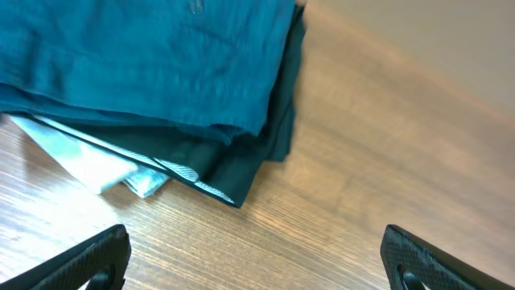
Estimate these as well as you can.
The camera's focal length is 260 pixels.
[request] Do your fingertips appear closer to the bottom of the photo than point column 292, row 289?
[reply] Nope
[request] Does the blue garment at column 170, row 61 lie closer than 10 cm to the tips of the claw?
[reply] Nope
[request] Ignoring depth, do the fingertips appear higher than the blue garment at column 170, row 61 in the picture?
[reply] Nope
